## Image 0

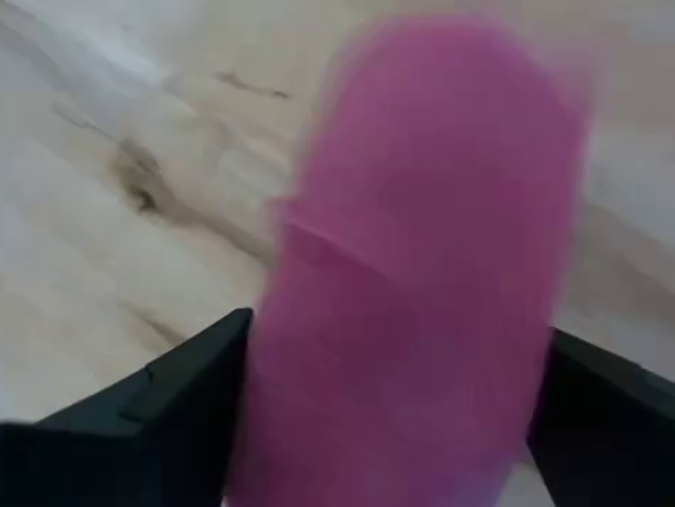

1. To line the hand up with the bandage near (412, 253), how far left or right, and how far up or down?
right: 4 mm / up: 23 mm
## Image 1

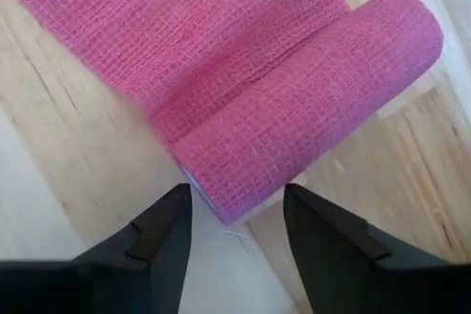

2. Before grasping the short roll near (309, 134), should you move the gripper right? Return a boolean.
true
